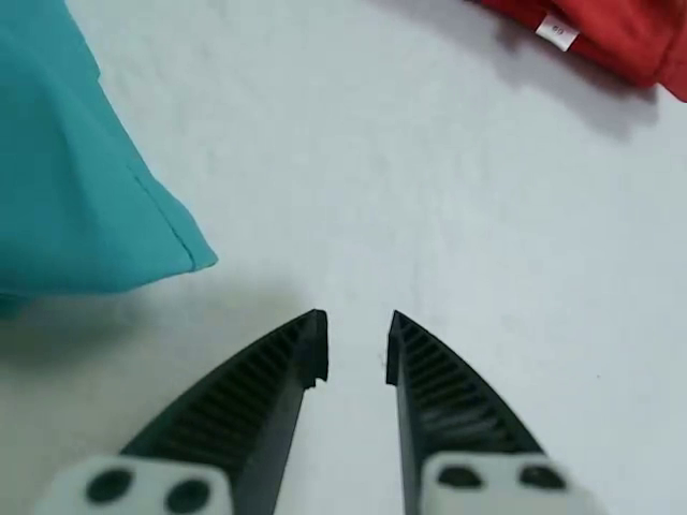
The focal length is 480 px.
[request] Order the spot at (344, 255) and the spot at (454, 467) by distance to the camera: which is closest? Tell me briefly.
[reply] I'd say the spot at (454, 467).
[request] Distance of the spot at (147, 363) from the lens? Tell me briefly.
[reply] The depth is 13.9 cm.
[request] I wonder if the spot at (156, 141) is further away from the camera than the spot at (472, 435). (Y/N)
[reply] Y
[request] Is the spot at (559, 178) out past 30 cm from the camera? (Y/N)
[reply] N
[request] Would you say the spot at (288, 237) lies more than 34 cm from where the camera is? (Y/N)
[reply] N
